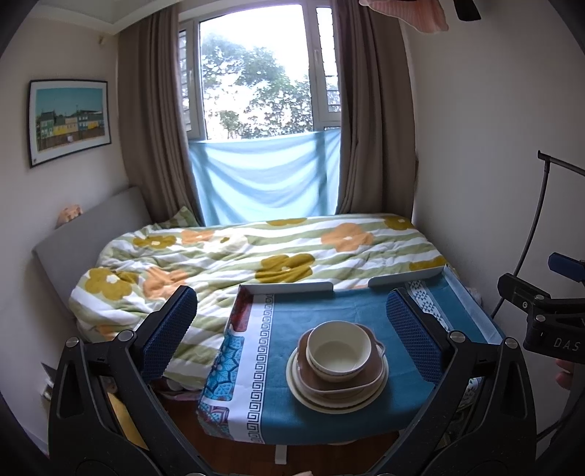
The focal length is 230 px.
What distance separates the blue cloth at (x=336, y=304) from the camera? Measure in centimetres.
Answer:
61.0 cm
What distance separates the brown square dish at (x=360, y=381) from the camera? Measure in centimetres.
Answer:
30.9 cm
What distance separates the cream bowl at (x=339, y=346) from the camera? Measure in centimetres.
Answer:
37.7 cm
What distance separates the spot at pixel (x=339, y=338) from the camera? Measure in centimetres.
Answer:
38.4 cm
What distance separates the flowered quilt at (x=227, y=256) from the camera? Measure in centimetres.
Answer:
125.1 cm
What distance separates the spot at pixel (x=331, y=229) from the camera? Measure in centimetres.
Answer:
142.4 cm
